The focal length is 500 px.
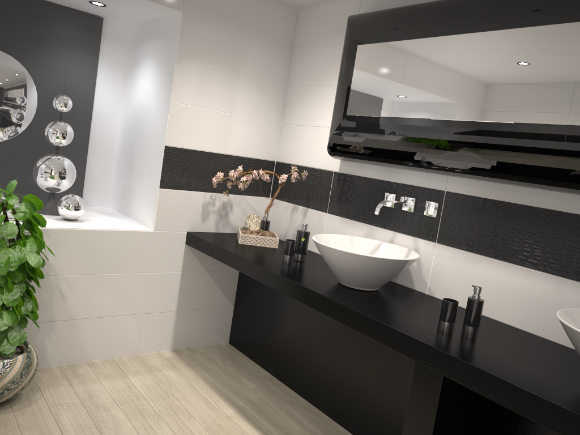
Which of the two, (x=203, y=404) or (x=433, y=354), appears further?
(x=203, y=404)

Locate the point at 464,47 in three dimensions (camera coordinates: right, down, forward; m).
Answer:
(0.79, -0.70, 2.29)

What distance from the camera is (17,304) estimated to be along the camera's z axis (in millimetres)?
2497

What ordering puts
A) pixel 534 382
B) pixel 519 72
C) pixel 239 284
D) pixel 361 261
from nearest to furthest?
1. pixel 534 382
2. pixel 519 72
3. pixel 361 261
4. pixel 239 284

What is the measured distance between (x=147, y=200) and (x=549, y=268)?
242cm

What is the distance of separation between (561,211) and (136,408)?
7.63 ft

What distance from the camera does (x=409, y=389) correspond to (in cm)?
250

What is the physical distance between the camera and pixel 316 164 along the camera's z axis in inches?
135

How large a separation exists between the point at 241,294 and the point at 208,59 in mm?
1672

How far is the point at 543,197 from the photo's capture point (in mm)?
2230

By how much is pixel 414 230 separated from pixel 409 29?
106 cm

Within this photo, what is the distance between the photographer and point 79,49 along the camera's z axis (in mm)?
3572

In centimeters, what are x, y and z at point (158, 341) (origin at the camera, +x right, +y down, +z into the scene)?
(-90, 95, 342)

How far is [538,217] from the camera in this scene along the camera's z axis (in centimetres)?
224

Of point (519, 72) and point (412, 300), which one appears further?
point (412, 300)

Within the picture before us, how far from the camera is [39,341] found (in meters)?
2.94

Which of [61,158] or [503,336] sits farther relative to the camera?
[61,158]

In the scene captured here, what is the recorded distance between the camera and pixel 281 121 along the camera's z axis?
375 cm

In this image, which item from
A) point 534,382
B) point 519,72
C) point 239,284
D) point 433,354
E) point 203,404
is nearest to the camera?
point 534,382

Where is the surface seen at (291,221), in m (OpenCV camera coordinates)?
(0.01, 0.15, 3.59)

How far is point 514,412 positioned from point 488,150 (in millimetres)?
1107

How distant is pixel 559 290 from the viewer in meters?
2.15

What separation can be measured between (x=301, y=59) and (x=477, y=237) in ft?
6.12
